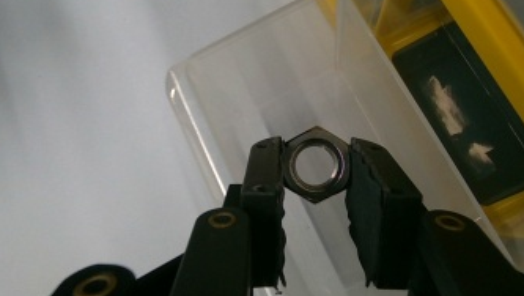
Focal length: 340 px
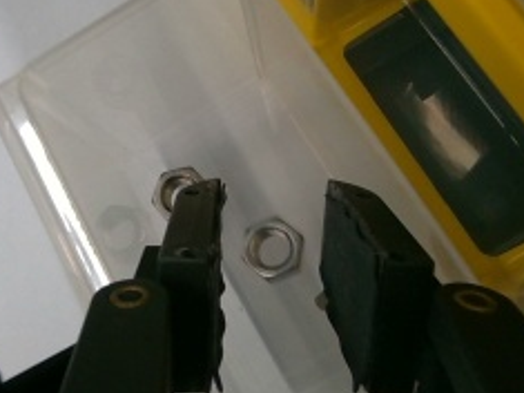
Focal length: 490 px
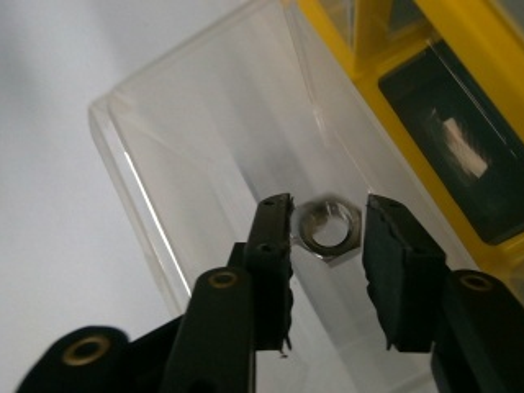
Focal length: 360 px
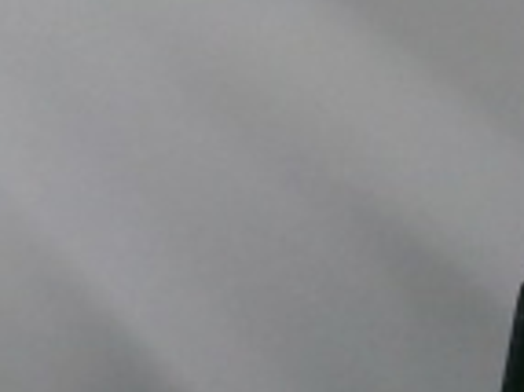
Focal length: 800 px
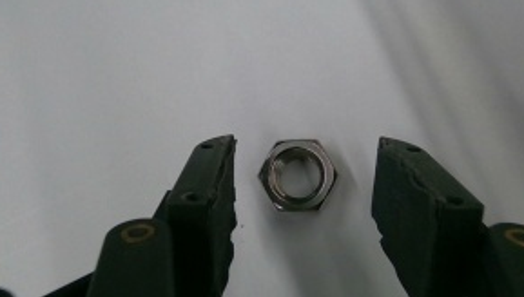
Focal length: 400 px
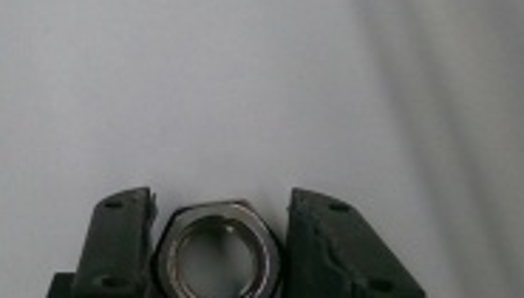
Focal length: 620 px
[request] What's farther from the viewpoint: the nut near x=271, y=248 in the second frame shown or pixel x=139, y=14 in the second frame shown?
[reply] The nut near x=271, y=248 in the second frame shown
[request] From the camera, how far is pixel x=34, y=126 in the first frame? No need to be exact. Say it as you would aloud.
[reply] Ten inches
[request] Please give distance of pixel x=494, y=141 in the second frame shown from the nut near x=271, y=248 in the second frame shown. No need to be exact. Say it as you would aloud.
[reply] Four inches
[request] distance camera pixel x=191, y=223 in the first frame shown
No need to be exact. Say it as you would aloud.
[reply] Nine inches
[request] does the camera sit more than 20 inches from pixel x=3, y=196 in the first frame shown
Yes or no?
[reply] No
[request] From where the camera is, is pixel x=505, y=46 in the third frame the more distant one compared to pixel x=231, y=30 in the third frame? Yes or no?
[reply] No
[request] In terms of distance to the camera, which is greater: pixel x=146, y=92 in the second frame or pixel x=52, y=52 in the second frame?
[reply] Pixel x=146, y=92 in the second frame
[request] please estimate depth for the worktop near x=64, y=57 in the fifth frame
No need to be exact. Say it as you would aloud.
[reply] Six inches
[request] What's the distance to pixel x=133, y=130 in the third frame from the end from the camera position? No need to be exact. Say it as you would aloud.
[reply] Seven inches
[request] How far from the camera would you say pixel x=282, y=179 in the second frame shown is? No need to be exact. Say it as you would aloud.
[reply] Nine inches
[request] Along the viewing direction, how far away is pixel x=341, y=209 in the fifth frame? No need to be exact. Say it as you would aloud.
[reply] Five inches
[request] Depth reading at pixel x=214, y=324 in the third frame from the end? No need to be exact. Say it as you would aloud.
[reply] Seven inches
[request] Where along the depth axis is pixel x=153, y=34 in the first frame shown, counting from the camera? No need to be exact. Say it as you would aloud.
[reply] Ten inches
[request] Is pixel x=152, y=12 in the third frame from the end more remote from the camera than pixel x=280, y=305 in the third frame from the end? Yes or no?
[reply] Yes
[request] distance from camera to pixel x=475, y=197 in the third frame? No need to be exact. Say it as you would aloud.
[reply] Six inches
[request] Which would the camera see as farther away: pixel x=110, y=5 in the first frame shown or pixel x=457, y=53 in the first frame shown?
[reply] Pixel x=110, y=5 in the first frame shown
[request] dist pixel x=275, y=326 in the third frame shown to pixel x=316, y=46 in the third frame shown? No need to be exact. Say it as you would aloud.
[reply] Four inches
